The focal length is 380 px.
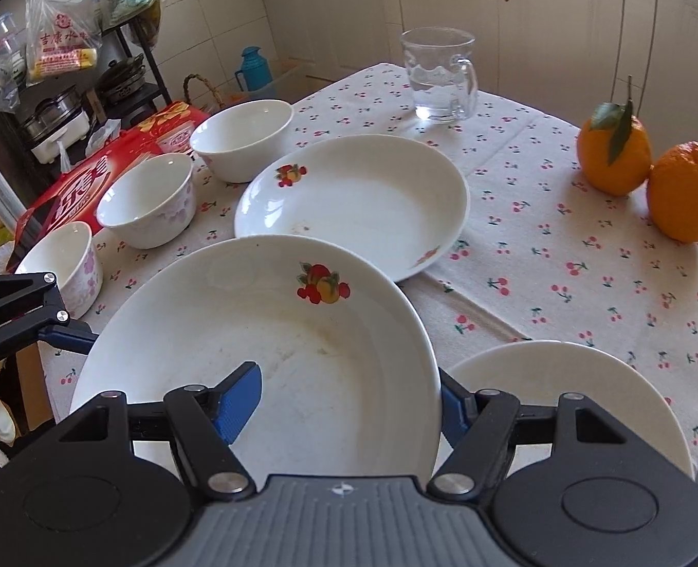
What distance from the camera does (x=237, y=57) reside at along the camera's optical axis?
159.2 cm

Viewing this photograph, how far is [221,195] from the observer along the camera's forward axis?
37.1cm

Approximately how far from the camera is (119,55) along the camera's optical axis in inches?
46.94

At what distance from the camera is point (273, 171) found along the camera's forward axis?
0.33 m

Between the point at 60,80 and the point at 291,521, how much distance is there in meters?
1.76

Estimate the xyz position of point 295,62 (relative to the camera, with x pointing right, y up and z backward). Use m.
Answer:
(-0.259, 1.082, -1.646)

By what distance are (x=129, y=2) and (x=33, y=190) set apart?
73.5cm

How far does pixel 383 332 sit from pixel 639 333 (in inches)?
7.96

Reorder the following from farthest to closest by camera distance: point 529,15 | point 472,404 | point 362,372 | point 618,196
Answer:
point 529,15, point 618,196, point 362,372, point 472,404

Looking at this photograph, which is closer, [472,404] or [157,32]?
[472,404]

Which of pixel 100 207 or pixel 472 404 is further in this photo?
pixel 100 207

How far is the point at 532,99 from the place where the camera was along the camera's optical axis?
38.55 inches

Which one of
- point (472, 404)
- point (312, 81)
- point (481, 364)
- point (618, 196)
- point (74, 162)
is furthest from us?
point (312, 81)

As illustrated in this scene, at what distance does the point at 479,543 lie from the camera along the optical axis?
4.2cm

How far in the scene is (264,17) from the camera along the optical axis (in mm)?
1545

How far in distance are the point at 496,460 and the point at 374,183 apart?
11.95 inches

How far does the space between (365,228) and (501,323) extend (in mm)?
133

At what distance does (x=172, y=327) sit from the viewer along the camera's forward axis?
6.76 inches

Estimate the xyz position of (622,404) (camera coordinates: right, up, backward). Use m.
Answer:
(0.151, -0.066, -0.163)

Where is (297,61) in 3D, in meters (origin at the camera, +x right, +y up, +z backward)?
(-0.247, 1.090, -1.645)

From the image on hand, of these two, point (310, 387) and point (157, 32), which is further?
point (157, 32)

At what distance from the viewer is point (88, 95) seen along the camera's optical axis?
1006 millimetres

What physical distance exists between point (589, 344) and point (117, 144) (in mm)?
767
